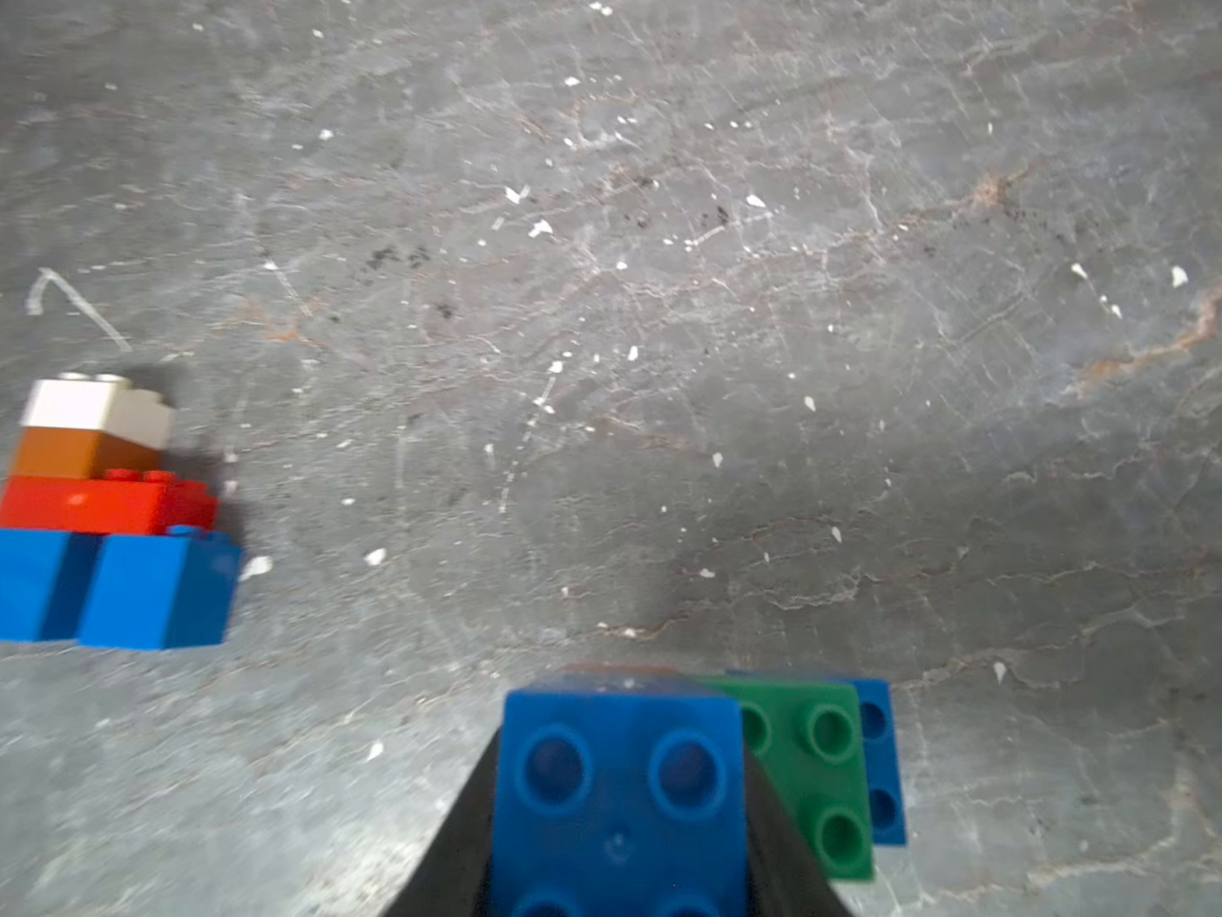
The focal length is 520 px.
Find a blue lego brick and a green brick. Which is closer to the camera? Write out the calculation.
Blue lego brick: pixel (621, 834), depth ≈ 6.7 cm
Green brick: pixel (802, 724), depth ≈ 10.6 cm
Compare the depths: 6.7 < 10.6
Closer: blue lego brick
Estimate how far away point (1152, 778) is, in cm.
20.2
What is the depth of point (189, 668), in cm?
21.8
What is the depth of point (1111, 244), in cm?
26.2
